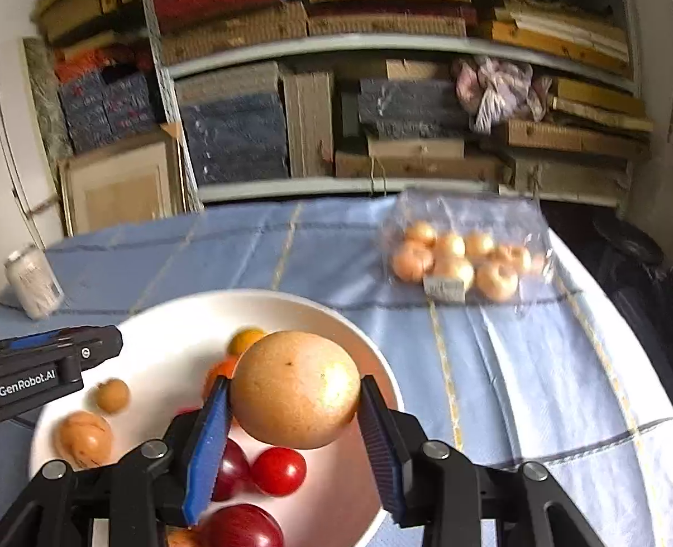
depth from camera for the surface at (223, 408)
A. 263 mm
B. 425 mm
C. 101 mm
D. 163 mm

C.

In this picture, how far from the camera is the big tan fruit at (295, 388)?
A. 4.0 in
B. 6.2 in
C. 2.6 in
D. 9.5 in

A.

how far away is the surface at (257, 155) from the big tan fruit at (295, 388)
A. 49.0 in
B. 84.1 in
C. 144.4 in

A.

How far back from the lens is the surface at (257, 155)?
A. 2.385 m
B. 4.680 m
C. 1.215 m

C.

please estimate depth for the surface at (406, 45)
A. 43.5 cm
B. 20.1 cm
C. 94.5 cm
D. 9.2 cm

C.

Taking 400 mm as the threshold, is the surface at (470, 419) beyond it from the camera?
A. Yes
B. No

B.

